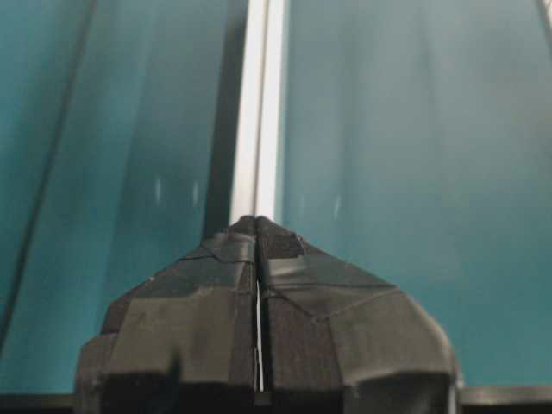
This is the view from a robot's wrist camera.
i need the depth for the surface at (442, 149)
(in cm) 46.4 centimetres
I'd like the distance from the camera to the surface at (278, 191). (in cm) 43.4 centimetres
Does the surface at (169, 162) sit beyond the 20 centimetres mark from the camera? Yes
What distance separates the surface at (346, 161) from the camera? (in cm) 45.2 centimetres
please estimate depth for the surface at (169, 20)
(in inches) 19.9 inches
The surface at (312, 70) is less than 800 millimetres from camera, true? Yes
